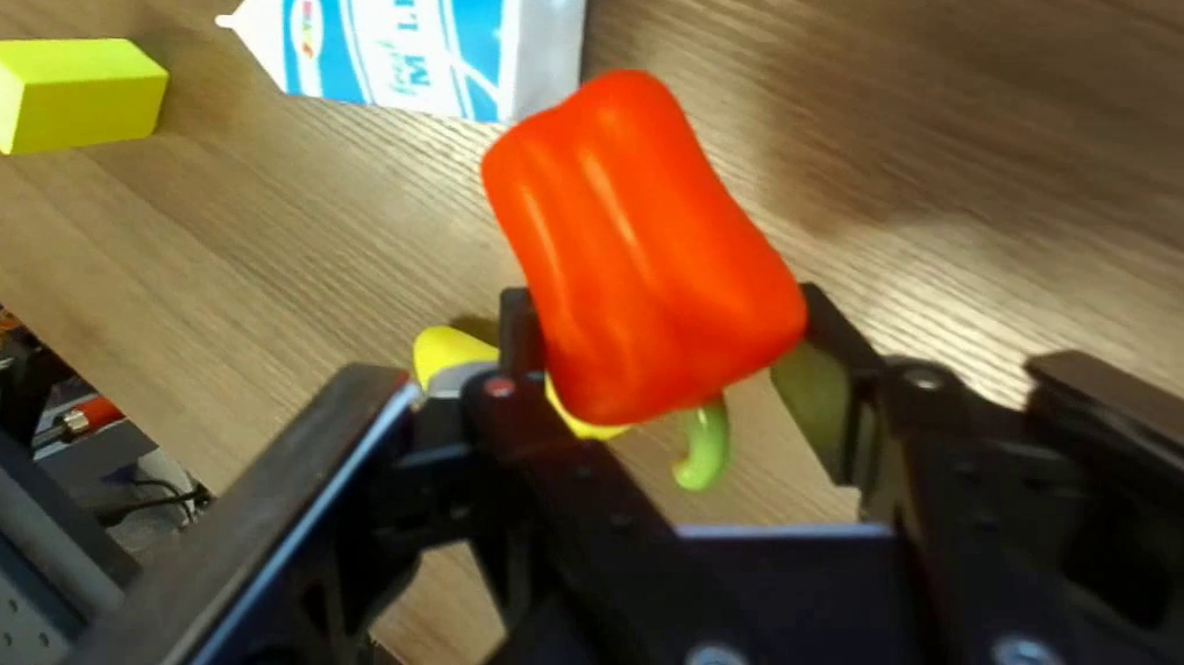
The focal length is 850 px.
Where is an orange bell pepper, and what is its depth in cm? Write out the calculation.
Position in the image: (626, 223)
Endpoints: (544, 111), (711, 399)
Apparent size = √((711 − 544)² + (399 − 111)²) = 333 px
True size ≈ 5.7 cm
Depth = focal length × true size / apparent size = 850 × 5.7 / 333 = 14.5 cm
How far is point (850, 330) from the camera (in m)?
0.144
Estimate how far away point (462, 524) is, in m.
0.121
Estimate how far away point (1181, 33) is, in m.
0.175
